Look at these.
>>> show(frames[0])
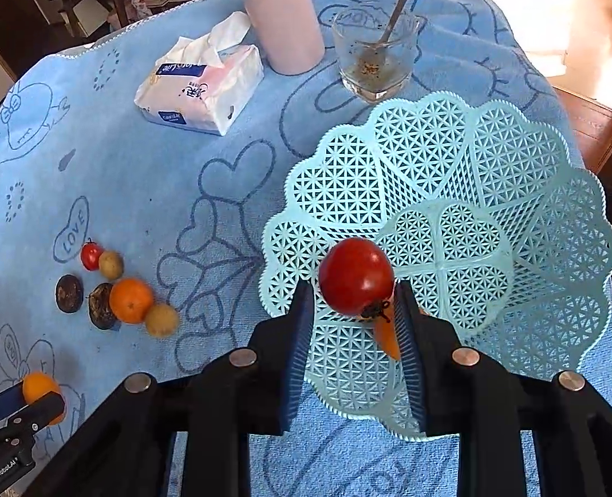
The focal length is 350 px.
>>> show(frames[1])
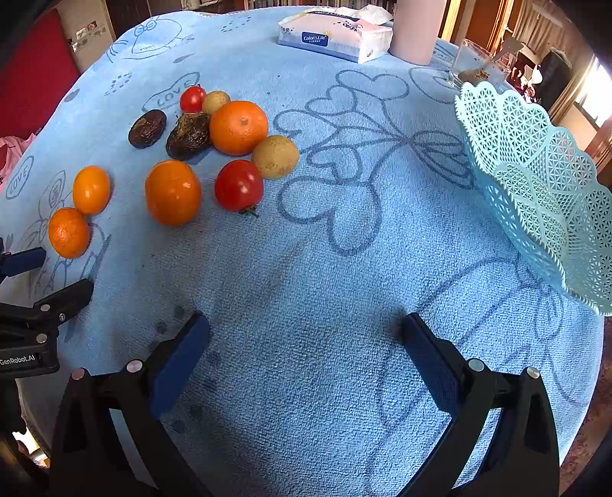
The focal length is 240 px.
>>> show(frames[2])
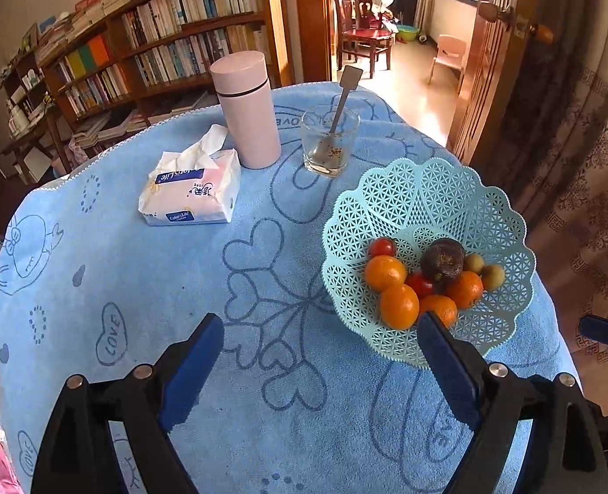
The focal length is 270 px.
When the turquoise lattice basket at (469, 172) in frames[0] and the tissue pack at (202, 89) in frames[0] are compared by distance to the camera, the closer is the turquoise lattice basket.
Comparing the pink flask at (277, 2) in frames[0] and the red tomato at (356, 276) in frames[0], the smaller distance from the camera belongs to the red tomato.
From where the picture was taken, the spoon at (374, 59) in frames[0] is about 24.7 centimeters away.
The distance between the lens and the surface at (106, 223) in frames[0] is 32.7 centimeters.
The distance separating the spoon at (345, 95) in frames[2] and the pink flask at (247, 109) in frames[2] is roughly 12.6 centimeters.
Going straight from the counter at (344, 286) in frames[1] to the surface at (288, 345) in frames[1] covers 3.8 centimeters.
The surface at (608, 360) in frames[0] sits 15.2 centimeters from the camera.
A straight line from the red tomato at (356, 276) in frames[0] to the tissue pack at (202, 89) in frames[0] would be 26.2 centimeters long.
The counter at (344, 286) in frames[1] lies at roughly 11.2 centimeters from the camera.
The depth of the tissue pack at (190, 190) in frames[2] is 29.0 centimeters.
